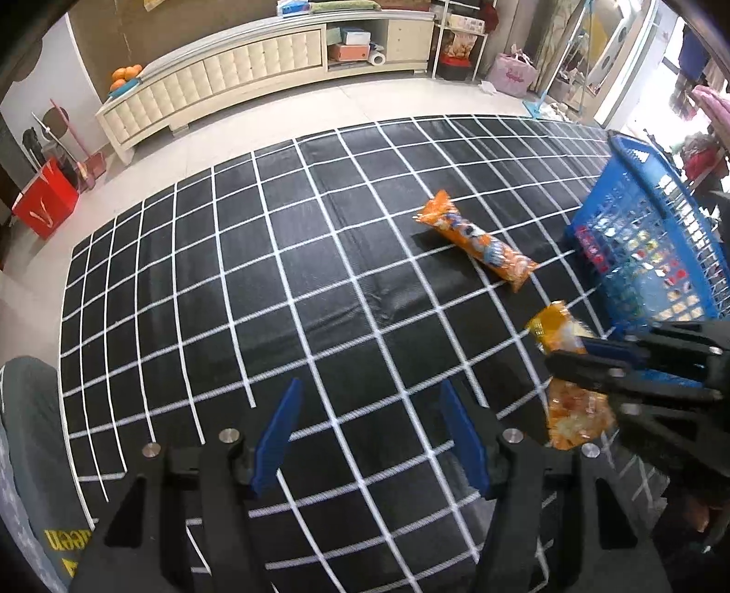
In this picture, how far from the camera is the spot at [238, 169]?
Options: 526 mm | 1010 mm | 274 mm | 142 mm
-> 274 mm
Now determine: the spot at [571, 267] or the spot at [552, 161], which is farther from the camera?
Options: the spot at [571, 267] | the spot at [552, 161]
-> the spot at [552, 161]
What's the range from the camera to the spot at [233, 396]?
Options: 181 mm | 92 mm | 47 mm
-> 181 mm
